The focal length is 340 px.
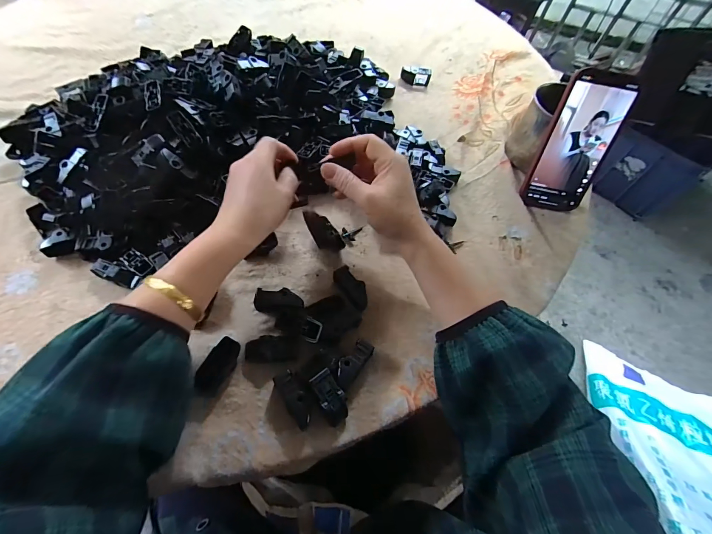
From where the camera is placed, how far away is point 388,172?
11.99 inches

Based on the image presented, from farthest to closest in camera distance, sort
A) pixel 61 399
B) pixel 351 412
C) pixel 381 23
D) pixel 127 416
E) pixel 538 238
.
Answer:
pixel 381 23 > pixel 538 238 > pixel 351 412 > pixel 127 416 > pixel 61 399

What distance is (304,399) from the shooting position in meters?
0.29

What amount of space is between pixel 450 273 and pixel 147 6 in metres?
0.81

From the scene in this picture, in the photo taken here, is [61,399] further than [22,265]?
No

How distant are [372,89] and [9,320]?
1.791 ft

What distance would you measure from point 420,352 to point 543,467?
0.13 metres

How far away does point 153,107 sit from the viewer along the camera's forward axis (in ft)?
1.23

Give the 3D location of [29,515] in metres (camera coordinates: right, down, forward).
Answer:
(-0.169, 0.128, 0.174)

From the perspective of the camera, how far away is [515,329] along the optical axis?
0.29m

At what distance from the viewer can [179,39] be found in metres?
0.59

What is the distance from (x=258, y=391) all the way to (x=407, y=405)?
138mm

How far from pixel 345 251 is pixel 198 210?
0.17 metres

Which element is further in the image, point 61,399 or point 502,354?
point 502,354

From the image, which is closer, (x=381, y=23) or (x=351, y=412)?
(x=351, y=412)

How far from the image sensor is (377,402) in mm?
318

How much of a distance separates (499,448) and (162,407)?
0.26 m

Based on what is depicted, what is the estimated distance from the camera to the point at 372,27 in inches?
26.12

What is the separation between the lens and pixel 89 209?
362 millimetres

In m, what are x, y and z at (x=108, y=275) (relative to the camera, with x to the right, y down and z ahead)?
(-0.254, 0.008, 0.338)

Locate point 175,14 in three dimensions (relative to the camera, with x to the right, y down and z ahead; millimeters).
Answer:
(-358, -499, 638)

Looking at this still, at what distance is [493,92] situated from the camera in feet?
1.95

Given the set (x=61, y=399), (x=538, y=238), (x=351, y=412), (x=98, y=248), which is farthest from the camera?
(x=538, y=238)
